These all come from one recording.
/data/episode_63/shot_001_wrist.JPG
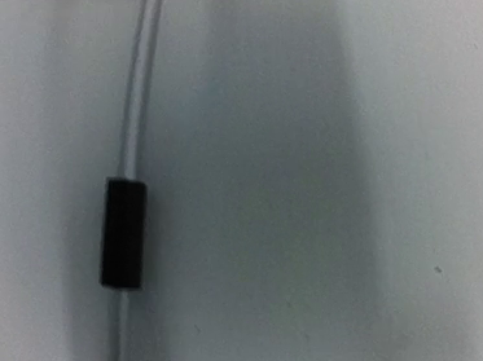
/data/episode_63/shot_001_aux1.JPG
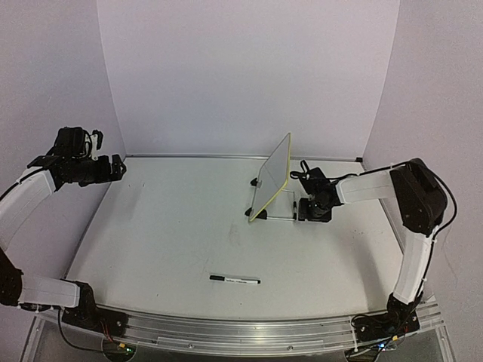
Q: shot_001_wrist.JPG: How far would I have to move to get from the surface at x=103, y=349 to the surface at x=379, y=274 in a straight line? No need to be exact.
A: The estimated distance from the surface at x=379, y=274 to the surface at x=103, y=349 is 7 cm.
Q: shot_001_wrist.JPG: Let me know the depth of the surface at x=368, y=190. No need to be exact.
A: The distance between the lens and the surface at x=368, y=190 is 11 cm.
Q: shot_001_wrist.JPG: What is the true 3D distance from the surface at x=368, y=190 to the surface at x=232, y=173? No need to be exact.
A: The direct distance between the surface at x=368, y=190 and the surface at x=232, y=173 works out to 3 cm.
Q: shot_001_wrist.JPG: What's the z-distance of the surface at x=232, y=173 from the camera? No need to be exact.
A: The surface at x=232, y=173 appears at a camera distance of 11 cm.
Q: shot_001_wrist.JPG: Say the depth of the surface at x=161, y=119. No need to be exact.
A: The estimated depth of the surface at x=161, y=119 from the camera is 12 cm.
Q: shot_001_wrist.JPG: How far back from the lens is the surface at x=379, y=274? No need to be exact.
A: Measured from the camera, the surface at x=379, y=274 is 10 cm away.
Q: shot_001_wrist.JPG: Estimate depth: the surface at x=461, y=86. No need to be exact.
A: Seen from the camera, the surface at x=461, y=86 lies at a depth of 11 cm.
